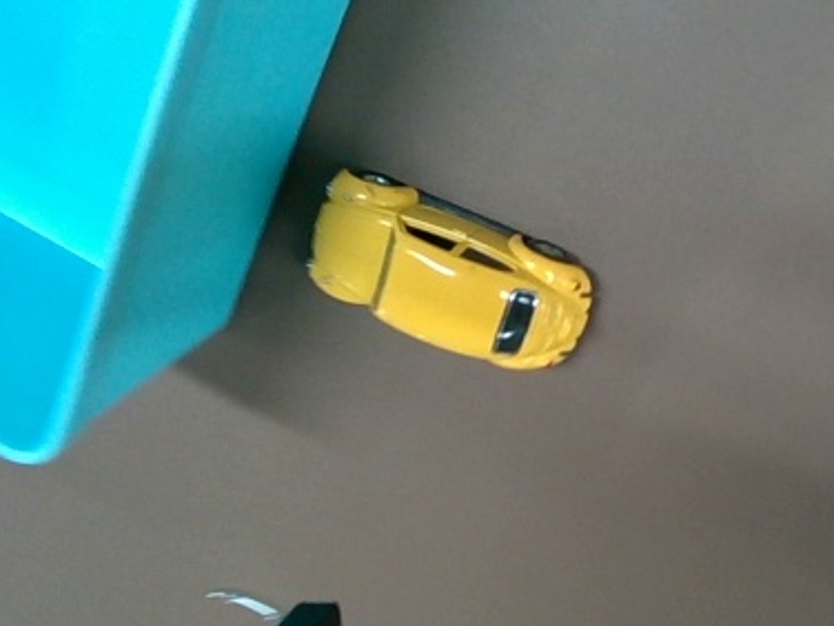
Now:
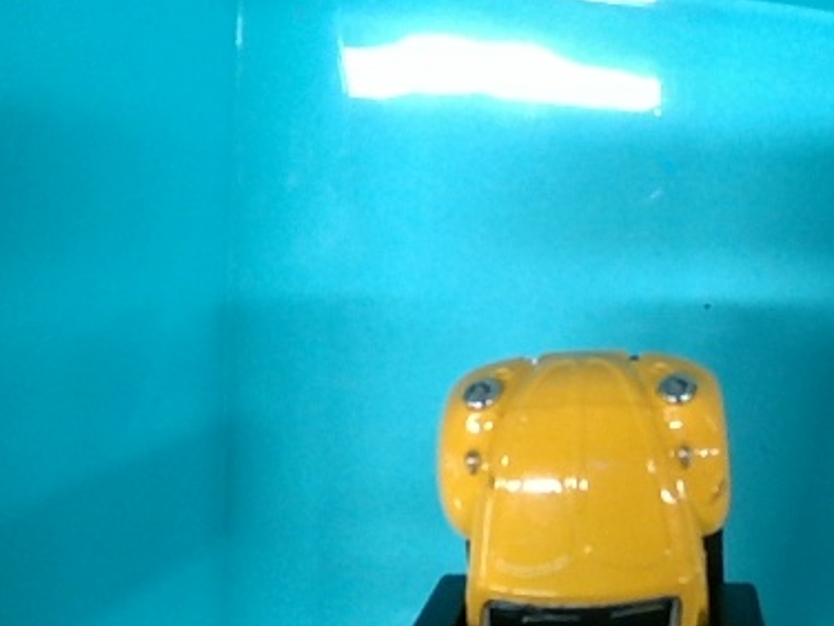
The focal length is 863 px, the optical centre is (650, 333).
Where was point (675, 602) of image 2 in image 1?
moved
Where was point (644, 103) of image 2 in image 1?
out of view
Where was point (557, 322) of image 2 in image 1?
out of view
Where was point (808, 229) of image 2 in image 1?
out of view
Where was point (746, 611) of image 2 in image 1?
on the gripper
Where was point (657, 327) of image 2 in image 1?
out of view
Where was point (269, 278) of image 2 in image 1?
out of view
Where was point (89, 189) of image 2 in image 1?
out of view
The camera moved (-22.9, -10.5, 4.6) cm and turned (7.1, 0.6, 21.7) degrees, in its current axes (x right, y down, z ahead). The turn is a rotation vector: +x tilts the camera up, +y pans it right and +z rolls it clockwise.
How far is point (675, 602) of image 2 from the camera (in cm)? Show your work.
Same point in image 1: it moved, so can't triangulate
Estimated depth ≈ 12.6 cm
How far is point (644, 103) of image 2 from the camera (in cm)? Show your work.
Same point in image 1: out of view, so can't triangulate
Estimated depth ≈ 23.5 cm
